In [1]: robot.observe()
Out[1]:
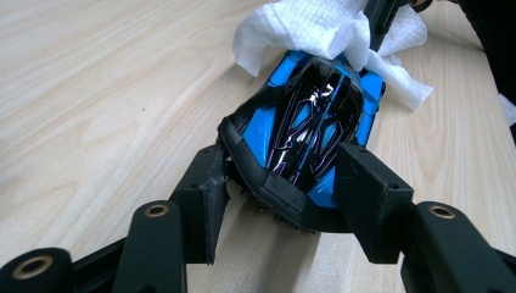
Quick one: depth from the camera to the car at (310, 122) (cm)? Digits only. 10.5
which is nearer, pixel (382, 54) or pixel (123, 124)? pixel (123, 124)
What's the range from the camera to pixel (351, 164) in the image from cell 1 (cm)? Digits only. 8.2
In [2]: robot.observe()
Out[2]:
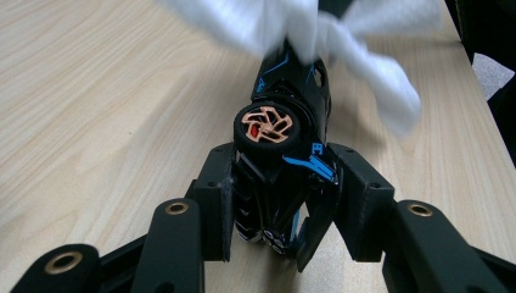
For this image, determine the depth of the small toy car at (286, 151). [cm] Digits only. 8.0
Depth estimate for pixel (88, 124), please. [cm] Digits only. 16.4
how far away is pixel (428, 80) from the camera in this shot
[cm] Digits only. 22.5
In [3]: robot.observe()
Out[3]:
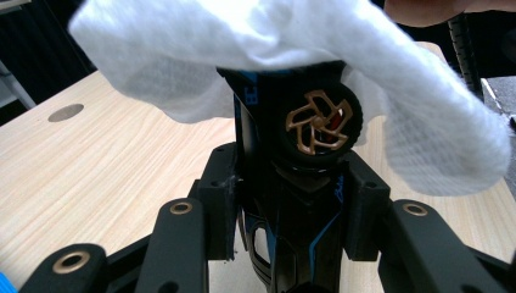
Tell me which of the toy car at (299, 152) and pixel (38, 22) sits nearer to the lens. toy car at (299, 152)
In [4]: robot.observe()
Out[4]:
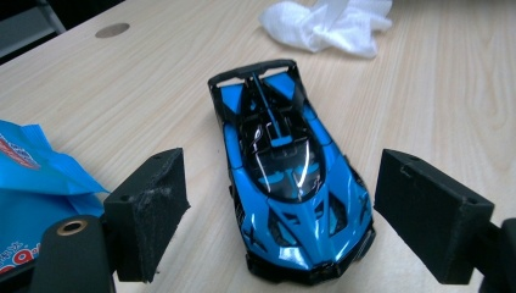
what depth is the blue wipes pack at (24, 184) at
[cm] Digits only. 11.8
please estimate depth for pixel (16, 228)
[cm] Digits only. 11.7
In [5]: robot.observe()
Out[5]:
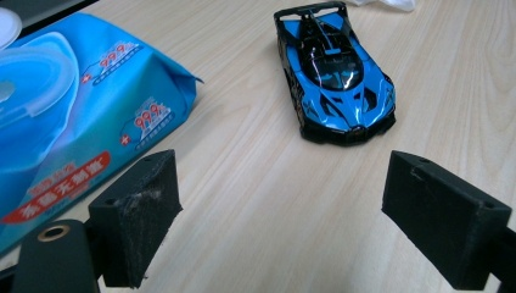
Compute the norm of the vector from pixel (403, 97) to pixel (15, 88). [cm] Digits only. 27.1
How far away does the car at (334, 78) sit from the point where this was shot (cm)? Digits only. 19.0
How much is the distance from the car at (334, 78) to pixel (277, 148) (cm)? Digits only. 6.5
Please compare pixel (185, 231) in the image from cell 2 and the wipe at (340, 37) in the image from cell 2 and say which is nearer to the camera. pixel (185, 231) in the image from cell 2
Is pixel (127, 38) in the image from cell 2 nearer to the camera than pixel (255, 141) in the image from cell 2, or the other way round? pixel (255, 141) in the image from cell 2
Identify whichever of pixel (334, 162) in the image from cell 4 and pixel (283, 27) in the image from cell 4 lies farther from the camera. pixel (283, 27) in the image from cell 4
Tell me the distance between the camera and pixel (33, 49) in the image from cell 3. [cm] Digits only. 161.9
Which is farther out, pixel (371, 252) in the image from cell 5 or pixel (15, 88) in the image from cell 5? pixel (15, 88) in the image from cell 5
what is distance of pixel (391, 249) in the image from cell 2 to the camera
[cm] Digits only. 6.8
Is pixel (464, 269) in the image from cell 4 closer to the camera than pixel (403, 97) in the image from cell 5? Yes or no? yes
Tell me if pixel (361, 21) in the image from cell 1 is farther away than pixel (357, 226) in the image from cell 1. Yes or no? yes
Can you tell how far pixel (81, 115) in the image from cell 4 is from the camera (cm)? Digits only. 24.5
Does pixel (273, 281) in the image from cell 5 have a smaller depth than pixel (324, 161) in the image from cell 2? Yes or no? no
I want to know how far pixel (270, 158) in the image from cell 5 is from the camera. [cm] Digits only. 18.3
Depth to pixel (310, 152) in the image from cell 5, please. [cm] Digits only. 18.2
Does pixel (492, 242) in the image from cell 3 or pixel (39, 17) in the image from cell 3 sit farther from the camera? pixel (39, 17) in the image from cell 3
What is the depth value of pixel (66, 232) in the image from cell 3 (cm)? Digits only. 21.6
